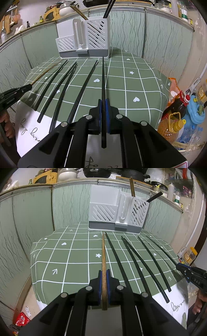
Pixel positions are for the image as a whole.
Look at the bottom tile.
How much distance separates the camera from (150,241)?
31.7 cm

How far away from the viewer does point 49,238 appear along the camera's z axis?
234 mm

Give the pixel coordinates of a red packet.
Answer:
(22,320)

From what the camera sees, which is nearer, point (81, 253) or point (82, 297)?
point (82, 297)

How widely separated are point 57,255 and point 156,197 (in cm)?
40.3

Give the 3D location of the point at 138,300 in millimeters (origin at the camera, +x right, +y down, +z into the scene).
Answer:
(34, 46, 62)

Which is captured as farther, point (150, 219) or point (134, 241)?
point (150, 219)

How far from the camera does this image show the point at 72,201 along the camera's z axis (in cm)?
54.9

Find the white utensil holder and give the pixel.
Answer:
(116, 214)

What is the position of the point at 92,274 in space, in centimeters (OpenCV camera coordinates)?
(-2.3, 4.1, 15.3)

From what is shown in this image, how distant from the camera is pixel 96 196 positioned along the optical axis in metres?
0.235

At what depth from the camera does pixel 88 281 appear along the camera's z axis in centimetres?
14.0

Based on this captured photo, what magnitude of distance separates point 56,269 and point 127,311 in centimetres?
15.3

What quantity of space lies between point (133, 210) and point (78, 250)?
9.90 inches

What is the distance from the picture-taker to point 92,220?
0.276 m

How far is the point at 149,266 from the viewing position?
189 mm

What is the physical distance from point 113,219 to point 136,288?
0.249 m

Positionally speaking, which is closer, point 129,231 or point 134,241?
point 134,241

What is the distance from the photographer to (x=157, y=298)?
4.59 inches

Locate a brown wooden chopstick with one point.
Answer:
(103, 253)

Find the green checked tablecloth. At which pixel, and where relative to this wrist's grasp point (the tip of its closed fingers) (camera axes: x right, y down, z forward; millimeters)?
[72, 257], offset (-74, -26, 51)
